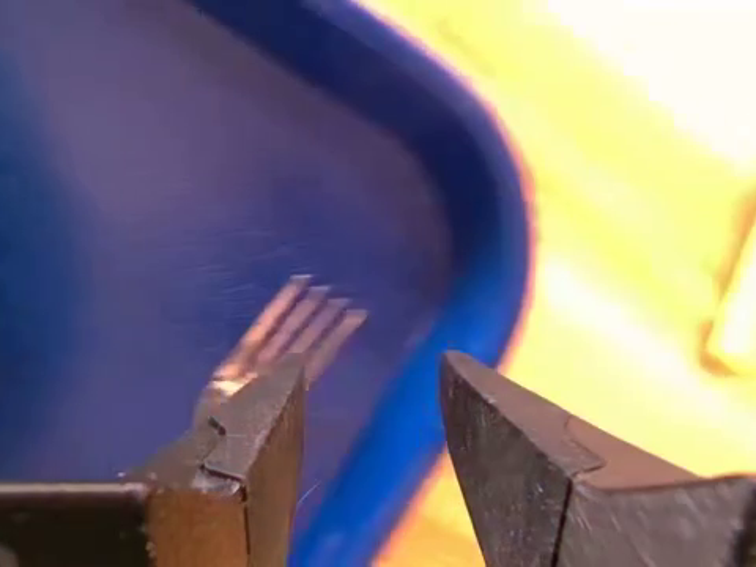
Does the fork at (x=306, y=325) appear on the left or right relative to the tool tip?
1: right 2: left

2: left

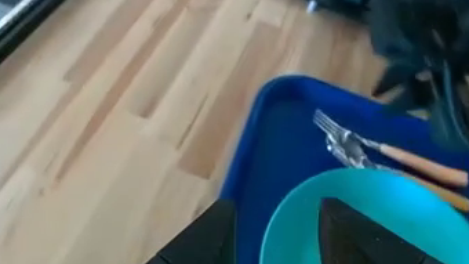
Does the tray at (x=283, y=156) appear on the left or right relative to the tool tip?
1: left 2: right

2: right

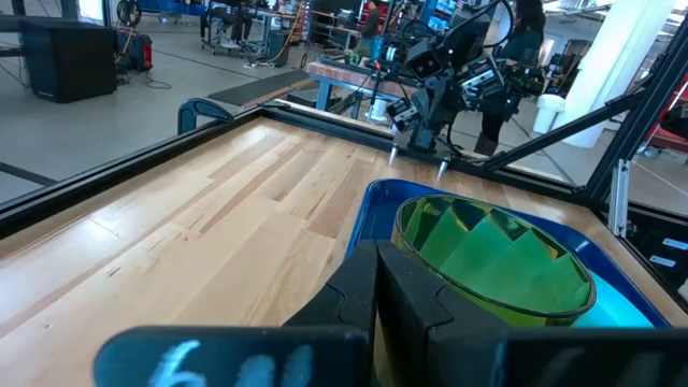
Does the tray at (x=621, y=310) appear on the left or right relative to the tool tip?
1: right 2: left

1: right

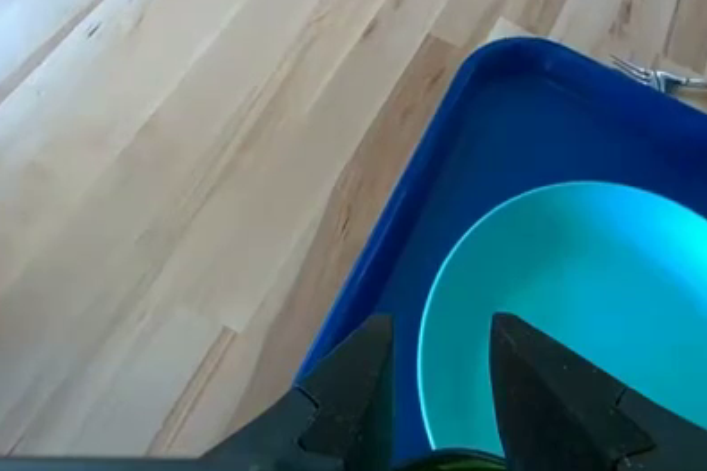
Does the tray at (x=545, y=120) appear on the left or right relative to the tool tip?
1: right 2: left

1: right

